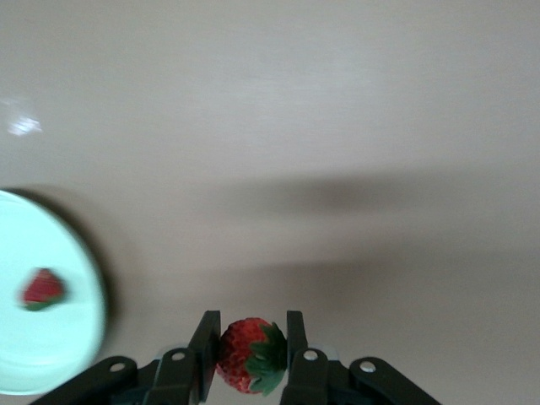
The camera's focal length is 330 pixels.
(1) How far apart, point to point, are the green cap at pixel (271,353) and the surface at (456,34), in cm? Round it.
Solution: 24 centimeters
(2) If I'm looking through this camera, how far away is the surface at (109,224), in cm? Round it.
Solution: 29 centimeters
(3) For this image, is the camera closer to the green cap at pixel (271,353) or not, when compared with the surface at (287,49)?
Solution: yes
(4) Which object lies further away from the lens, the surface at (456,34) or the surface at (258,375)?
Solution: the surface at (456,34)
